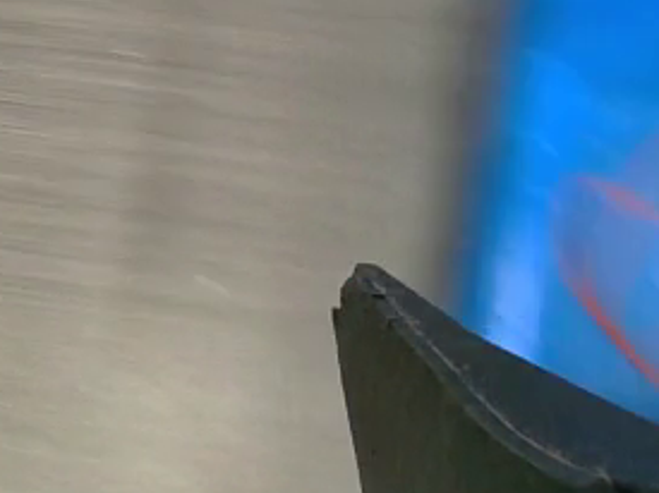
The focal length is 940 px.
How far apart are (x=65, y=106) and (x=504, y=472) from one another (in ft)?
0.95

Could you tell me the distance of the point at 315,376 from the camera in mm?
357

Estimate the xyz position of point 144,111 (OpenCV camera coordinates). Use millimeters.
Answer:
(-69, -51, 345)

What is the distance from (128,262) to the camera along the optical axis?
34.8 centimetres

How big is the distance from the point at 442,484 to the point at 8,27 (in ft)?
0.95

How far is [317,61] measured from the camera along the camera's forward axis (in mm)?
349

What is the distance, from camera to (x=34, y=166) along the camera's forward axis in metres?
0.34

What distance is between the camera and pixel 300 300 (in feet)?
1.16

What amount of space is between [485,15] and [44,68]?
0.17 m

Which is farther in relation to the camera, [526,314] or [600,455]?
[526,314]

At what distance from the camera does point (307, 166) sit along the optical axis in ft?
1.15

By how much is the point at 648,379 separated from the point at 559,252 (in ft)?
0.18

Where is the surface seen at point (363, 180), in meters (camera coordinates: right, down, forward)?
(0.011, -0.025, 0.354)

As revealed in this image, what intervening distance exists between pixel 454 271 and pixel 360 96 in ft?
0.24

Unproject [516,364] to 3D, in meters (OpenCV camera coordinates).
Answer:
(0.019, 0.012, 0.104)

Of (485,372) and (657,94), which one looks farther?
(657,94)

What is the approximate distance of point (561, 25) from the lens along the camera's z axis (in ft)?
1.15

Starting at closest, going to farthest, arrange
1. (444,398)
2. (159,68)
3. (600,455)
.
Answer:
1. (600,455)
2. (444,398)
3. (159,68)

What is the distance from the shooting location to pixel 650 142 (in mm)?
358

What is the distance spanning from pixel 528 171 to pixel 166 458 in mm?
169

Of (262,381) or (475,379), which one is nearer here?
(475,379)

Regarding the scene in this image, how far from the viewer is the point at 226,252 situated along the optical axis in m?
0.35

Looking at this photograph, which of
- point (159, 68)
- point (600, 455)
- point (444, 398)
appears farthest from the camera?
point (159, 68)
